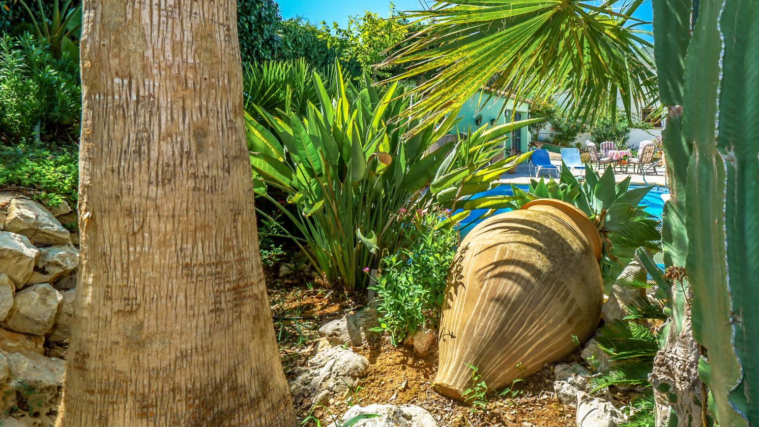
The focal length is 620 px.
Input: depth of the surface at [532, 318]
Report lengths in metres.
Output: About 2.22 m.
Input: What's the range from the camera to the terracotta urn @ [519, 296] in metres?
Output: About 2.23 m.
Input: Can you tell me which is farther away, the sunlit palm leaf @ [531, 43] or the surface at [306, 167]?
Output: The surface at [306, 167].
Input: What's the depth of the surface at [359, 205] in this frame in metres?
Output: About 2.95 m.
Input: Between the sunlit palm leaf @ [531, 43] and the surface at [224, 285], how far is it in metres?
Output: About 1.48 m.
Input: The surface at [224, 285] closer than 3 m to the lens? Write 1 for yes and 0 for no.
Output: 1
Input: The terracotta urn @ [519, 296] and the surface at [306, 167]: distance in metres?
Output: About 1.19 m.
